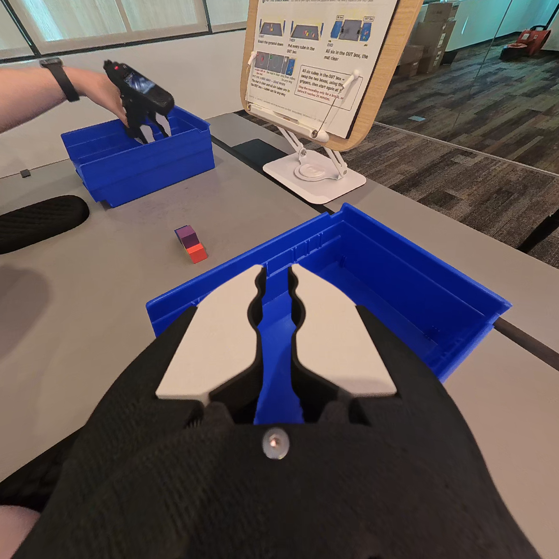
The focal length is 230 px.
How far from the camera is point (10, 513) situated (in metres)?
0.20

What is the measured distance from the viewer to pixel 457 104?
9.687 feet

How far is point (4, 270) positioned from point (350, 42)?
673mm

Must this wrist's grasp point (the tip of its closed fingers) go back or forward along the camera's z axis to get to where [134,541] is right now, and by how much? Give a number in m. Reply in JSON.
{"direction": "back", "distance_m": 0.107}

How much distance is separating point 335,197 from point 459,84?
4782 millimetres

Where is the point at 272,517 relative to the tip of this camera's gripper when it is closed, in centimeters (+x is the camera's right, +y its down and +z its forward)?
(0.0, 4.7, -10.5)

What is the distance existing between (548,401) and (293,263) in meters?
0.32

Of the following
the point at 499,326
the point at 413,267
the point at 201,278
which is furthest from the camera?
the point at 499,326

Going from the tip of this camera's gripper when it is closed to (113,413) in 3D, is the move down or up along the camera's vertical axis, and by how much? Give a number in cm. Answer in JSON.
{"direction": "down", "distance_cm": 4.0}

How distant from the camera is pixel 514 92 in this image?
3.13 m

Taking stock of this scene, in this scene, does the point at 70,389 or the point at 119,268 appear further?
the point at 119,268

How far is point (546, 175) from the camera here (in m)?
1.82

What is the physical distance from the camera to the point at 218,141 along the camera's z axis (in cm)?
72.9

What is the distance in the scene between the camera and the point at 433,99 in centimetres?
312.0

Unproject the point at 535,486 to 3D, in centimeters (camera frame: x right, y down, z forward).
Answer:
(23.3, 18.8, 21.3)

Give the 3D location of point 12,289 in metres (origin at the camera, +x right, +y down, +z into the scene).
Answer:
(-0.442, 0.017, 0.389)

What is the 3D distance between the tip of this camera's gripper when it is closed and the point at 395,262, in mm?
209

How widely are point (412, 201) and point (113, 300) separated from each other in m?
0.58

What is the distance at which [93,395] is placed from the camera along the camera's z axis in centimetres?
28.0

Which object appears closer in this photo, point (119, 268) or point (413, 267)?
point (413, 267)

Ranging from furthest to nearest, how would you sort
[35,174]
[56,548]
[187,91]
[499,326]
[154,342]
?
[187,91] > [35,174] > [499,326] > [154,342] > [56,548]

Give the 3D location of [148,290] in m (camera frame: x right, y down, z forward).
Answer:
(-0.210, 0.018, 0.375)

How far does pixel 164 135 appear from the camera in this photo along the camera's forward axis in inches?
23.92

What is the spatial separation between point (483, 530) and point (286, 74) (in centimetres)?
55.1

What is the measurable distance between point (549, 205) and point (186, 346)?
2452 millimetres

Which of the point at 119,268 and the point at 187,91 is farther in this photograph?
the point at 187,91

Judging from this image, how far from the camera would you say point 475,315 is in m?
0.24
